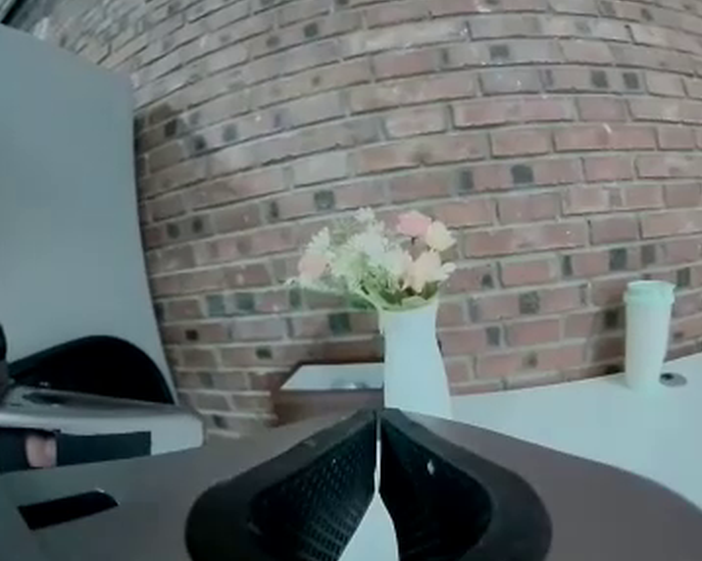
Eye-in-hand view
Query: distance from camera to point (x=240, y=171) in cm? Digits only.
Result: 56.3
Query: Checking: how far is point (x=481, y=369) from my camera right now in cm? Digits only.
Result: 52.8
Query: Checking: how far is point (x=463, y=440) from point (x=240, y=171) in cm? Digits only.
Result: 61.0
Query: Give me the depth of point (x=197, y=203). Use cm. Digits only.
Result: 59.3
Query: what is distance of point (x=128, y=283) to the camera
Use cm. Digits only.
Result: 52.2
